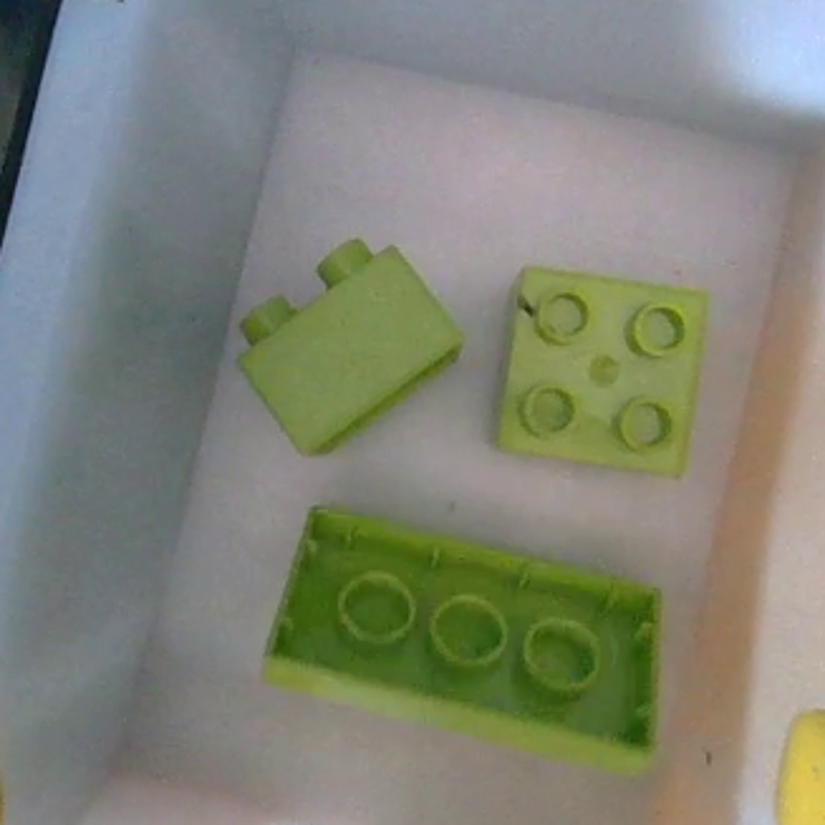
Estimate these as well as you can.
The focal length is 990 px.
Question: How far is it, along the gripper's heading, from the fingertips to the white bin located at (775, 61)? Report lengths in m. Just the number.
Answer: 0.091

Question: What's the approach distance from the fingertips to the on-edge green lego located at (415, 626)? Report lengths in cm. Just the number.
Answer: 5.8

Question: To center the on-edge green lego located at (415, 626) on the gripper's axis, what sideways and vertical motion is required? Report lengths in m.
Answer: 0.005 to the right, 0.031 down

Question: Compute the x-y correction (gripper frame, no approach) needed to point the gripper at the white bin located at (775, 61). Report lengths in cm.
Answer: 6.0 to the right, 5.2 up

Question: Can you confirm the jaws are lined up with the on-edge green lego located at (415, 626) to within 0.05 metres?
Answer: yes

